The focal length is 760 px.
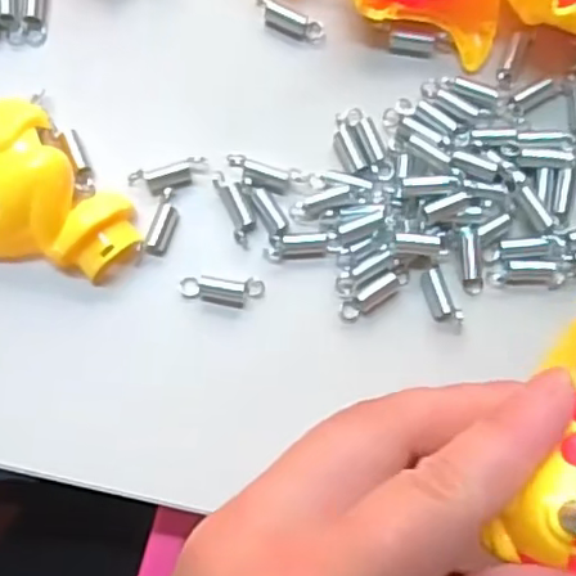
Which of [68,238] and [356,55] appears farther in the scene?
[356,55]

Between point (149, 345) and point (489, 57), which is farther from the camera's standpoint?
point (489, 57)

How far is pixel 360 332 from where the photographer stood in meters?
0.26

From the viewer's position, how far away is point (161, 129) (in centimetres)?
27.3

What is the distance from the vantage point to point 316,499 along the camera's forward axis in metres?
0.17

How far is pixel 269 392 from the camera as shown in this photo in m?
0.26

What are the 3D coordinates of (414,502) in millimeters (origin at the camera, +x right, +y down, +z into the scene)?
(27, 45, 161)

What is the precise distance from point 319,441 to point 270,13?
16.4cm

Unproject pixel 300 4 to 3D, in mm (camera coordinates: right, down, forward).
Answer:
(4, -104, 278)

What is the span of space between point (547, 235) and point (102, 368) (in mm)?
159

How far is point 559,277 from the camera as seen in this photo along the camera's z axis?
26.6 centimetres

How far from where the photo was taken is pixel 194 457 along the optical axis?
246 mm

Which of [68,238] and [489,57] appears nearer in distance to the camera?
[68,238]

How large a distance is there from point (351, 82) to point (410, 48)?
2.5 cm

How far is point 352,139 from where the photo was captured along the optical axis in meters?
0.27

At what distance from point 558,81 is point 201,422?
0.580 ft

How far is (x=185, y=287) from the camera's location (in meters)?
0.26

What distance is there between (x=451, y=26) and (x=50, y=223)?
0.519ft

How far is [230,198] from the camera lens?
262 mm

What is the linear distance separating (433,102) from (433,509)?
161 mm

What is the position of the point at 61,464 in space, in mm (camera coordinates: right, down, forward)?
(-73, 57, 239)
